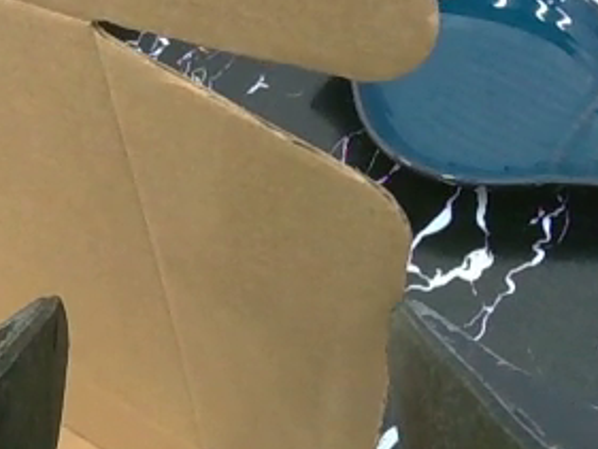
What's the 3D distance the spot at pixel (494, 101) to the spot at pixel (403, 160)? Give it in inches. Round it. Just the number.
3
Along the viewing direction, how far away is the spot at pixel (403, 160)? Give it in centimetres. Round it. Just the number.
39
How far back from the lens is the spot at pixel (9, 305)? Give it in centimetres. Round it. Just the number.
27
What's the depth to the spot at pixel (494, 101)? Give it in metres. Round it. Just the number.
0.44
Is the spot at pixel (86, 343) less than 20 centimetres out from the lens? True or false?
false
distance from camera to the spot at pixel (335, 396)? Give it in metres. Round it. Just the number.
0.19
